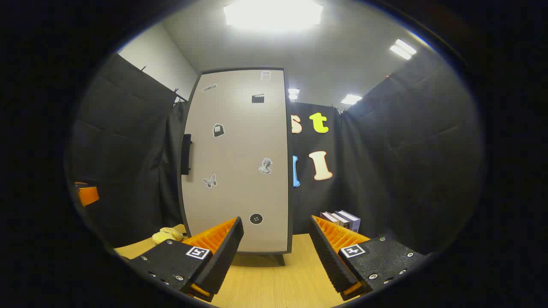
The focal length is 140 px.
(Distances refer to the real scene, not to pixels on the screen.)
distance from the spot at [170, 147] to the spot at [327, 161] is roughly 61.5in
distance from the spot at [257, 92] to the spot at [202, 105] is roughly 8.5in
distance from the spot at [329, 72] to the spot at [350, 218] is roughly 112.7in
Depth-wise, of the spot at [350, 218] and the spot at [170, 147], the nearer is the spot at [350, 218].
